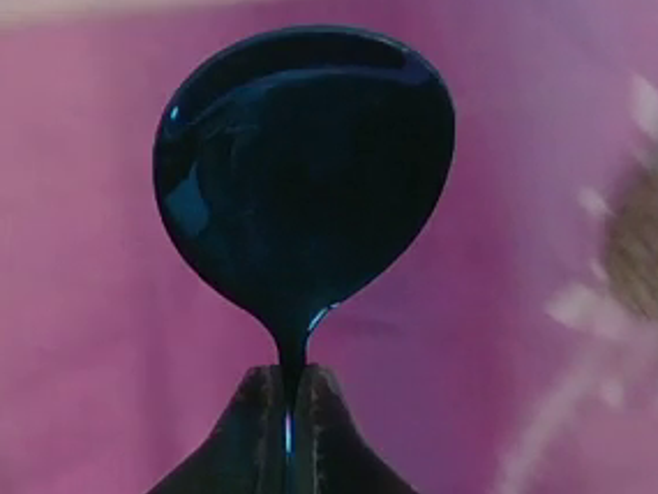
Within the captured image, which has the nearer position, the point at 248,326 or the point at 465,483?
the point at 248,326

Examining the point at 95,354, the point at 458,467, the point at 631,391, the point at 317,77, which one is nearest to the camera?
the point at 317,77

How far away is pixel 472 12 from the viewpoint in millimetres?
325

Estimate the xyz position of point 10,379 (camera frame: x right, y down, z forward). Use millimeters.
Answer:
(-99, 41, 275)

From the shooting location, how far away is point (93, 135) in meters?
0.274

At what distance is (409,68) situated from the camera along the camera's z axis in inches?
4.77

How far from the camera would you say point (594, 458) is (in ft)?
1.266

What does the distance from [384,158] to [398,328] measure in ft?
0.705

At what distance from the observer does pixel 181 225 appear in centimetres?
12.4

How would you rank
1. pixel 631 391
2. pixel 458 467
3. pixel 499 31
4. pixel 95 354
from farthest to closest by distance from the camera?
1. pixel 631 391
2. pixel 458 467
3. pixel 499 31
4. pixel 95 354

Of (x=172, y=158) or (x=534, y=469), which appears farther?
(x=534, y=469)

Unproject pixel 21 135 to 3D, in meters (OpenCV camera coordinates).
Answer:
(-0.092, -0.033, 0.265)

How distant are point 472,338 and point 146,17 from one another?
0.557ft

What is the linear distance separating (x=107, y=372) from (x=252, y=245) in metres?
0.178

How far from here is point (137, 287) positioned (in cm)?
28.7

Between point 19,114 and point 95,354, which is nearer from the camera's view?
point 19,114

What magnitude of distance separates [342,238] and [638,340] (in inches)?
11.54

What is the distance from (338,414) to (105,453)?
19.4 cm

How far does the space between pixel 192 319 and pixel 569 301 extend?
158mm

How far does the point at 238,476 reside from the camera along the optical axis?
95 millimetres

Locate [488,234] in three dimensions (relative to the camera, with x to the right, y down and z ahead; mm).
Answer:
(60, -5, 344)

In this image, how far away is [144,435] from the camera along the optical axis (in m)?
0.296

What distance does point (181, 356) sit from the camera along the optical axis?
0.978 feet
